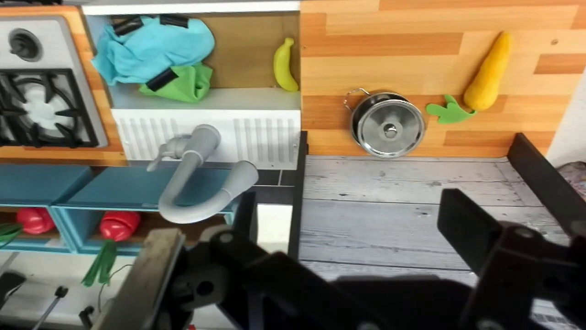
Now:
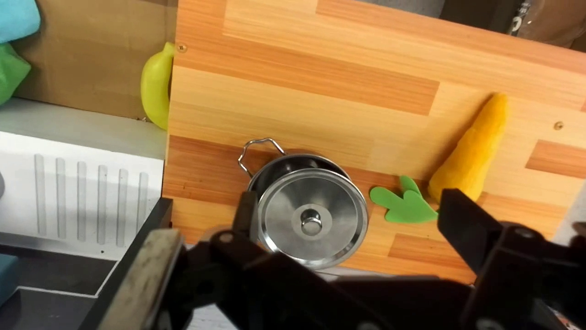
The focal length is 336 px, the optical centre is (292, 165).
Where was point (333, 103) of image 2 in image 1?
[396, 59]
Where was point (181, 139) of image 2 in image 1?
[309, 96]
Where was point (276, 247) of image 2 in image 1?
[371, 148]
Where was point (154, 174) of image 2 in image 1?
[295, 119]
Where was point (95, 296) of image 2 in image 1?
[280, 186]
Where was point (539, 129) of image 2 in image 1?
[540, 47]
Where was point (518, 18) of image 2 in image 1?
out of view
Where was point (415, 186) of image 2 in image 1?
[453, 100]
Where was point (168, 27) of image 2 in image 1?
[284, 29]
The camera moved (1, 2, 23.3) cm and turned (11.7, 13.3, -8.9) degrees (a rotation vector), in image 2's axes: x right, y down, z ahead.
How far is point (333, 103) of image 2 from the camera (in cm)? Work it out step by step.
Same point in image 1: (396, 59)
Lens distortion: small
Without the rotation = (396, 59) rotated by (-11.7, -13.3, 8.9) degrees = (321, 144)
Parallax in y = 144 - 103 = 41 px
Pixels from centre = 144 - 165 = -21 px
Depth = (focal length × move down - pixels from centre × move ahead) / parallax = (336 × 2 - (-21) × 23.3) / 41 = (672 - (-489.3)) / 41 = 1161.3 / 41 = 28.3 cm
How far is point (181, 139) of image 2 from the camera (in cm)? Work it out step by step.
Same point in image 1: (309, 96)
Lens distortion: small
Without the rotation = (309, 96) rotated by (-11.7, -13.3, 8.9) degrees = (236, 163)
Parallax in x = 236 - 181 = 55 px
Pixels from centre = 236 - 292 = -56 px
Depth = (focal length × move right - pixels from centre × move ahead) / parallax = (336 × 1 - (-56) × 23.3) / 55 = (336 - (-1304.8)) / 55 = 1640.8 / 55 = 29.8 cm
